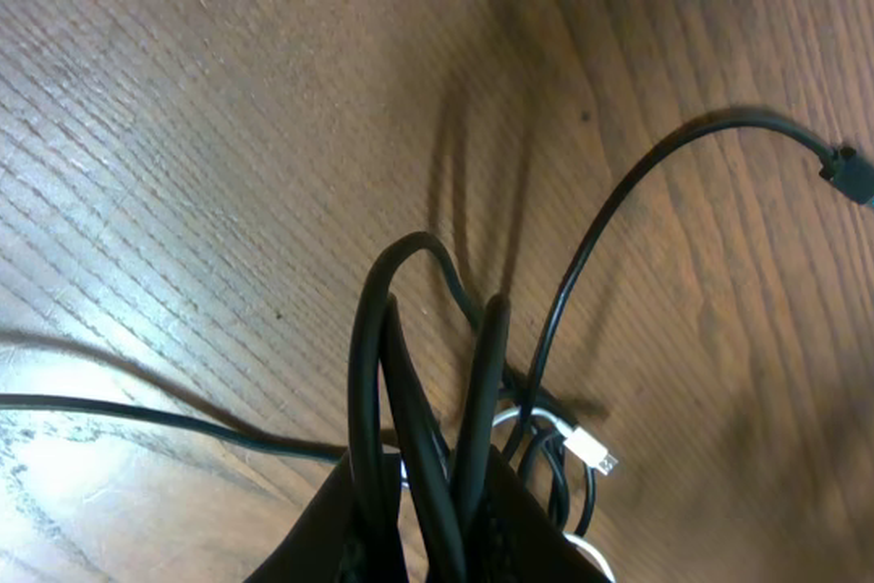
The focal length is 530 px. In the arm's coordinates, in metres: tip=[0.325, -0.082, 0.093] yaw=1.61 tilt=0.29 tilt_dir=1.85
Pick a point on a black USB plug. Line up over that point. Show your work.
Black USB plug: pixel (852, 175)
Spot straight below the gripper: (339, 281)
Offset right in the image: about 0.223 m
Offset up in the image: about 0.031 m
Image right, in the arm's axes = (cos(yaw), sin(yaw)) = (cos(1.61), sin(1.61)) = (-0.039, 0.999)
Image up, in the arm's axes = (-sin(yaw), cos(yaw)) = (-0.999, -0.039)
Move = offset right * image right + offset up * image up = 0.223 * (-0.039, 0.999) + 0.031 * (-0.999, -0.039) = (-0.040, 0.222) m
New position = tip + move = (0.325, -0.082) + (-0.040, 0.222) = (0.285, 0.140) m
Distance to move = sqrt((-0.040)^2 + 0.222^2) = 0.226 m
Lined up to begin with (within 0.02 m)? 0.226 >= 0.02, so no
